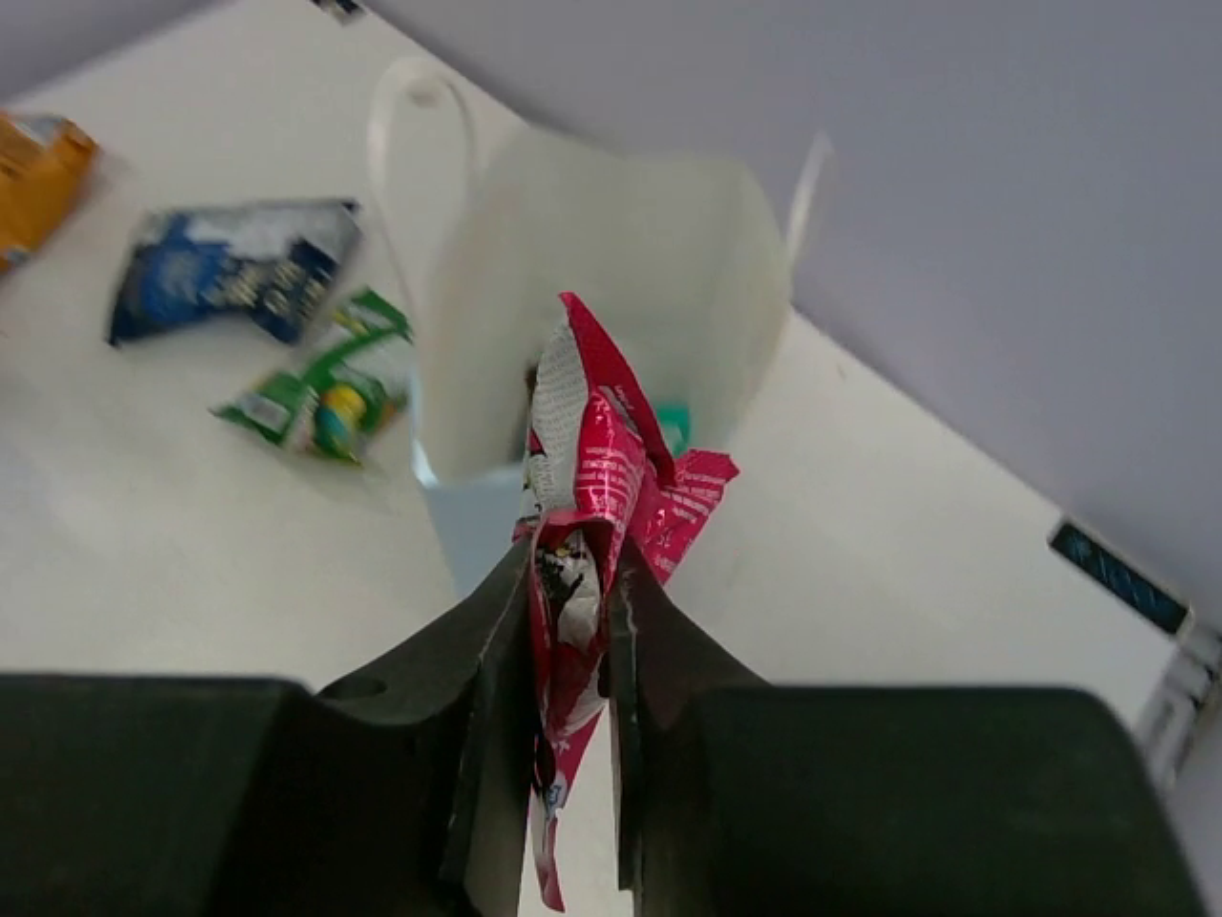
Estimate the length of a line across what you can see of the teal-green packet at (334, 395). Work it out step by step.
Real size: about 8.5 cm
Endpoints: (301, 355), (369, 438)
Apparent size = sqrt((369 - 301)^2 + (438 - 355)^2) = 107 px
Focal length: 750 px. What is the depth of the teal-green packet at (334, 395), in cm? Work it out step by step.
Depth = focal length * real size / apparent size = 750 * 8.5 / 107 = 59.6 cm
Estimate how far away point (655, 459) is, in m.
0.166
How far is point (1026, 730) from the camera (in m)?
0.033
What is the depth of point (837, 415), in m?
0.624
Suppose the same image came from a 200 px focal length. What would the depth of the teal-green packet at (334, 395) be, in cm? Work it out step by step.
Depth = focal length * real size / apparent size = 200 * 8.5 / 107 = 15.9 cm
